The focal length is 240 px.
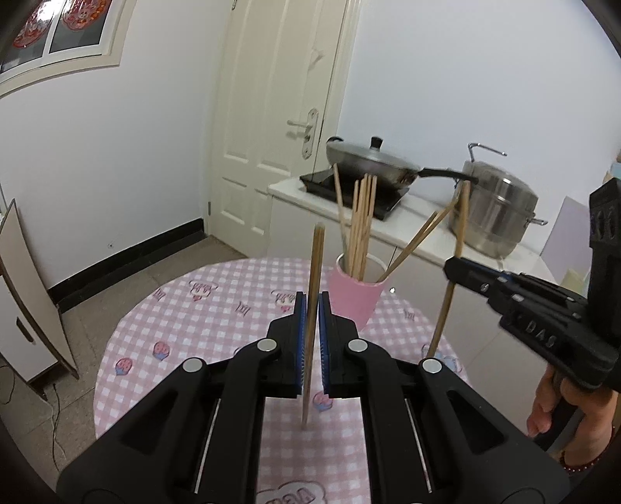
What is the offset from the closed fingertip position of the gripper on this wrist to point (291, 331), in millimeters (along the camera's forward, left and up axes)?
(-41, 8, -2)

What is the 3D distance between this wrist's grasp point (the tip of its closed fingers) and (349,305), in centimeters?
21.8

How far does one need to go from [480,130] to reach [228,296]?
3.281 feet

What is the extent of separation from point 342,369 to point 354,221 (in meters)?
0.313

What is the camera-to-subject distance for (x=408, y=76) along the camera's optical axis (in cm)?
75.8

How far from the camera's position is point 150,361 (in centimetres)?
24.0

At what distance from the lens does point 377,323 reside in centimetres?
39.2

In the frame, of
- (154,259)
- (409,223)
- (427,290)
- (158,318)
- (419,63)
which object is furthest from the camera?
(154,259)

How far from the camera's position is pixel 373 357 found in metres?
0.071

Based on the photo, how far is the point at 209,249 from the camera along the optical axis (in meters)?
1.651

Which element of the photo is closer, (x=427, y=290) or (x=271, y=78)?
(x=427, y=290)

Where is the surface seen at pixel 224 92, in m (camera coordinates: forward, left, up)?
(1.263, 0.566, 0.945)

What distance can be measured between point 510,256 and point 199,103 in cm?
187.9

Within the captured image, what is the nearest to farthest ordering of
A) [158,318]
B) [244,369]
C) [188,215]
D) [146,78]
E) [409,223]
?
[244,369] → [158,318] → [409,223] → [146,78] → [188,215]

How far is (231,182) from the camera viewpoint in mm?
1493

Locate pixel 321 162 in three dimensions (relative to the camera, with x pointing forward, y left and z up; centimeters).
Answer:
(111.3, -4.2, 36.5)

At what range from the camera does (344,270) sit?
369 mm

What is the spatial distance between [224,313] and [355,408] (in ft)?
0.797

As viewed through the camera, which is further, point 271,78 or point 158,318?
point 271,78

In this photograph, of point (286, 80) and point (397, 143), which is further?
point (286, 80)

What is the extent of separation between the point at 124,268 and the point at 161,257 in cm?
29.7

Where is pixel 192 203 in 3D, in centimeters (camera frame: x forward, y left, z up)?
(165.9, 91.5, 26.8)

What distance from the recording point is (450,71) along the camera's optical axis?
65.9cm

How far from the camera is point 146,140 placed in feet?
3.685

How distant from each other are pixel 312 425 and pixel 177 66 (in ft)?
5.725

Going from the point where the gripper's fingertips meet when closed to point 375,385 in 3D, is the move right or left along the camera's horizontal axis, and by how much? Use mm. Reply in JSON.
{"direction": "right", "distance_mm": 19}

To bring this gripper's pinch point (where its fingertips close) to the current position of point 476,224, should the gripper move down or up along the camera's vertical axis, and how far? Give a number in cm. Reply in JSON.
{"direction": "up", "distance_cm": 7.5}
